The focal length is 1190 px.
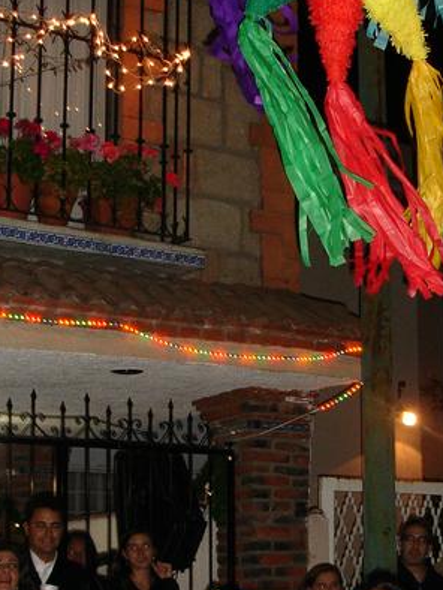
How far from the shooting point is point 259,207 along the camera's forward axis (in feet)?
27.9

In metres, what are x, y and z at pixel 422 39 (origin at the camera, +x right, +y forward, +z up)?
(1.02, 6.10, 1.29)

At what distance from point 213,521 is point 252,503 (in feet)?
1.79

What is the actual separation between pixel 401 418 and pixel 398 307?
2448mm

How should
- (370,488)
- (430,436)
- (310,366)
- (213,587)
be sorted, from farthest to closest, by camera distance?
(430,436) > (310,366) > (370,488) > (213,587)

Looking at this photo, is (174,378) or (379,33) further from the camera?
(174,378)

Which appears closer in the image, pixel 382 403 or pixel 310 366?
pixel 382 403

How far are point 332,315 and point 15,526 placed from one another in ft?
10.4

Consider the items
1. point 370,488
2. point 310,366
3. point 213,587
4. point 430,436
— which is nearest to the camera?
point 213,587

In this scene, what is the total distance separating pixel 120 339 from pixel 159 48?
99.7 inches

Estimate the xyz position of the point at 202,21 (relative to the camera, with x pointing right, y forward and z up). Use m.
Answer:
(-0.12, 8.64, 1.91)

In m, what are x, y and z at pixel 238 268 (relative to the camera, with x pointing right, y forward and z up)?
(0.12, 8.32, 0.18)

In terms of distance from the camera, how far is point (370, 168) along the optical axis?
18.0ft

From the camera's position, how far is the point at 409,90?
20.1ft

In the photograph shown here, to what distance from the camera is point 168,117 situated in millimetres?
8465

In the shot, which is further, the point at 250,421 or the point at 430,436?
the point at 430,436

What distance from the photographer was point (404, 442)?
24.2 m

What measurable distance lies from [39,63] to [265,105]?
2.44 meters

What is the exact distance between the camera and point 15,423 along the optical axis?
29.5 ft

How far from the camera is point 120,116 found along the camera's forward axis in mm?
8373

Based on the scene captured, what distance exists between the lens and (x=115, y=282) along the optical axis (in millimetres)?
7115

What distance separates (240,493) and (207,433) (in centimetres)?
62

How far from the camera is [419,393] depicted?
2500cm
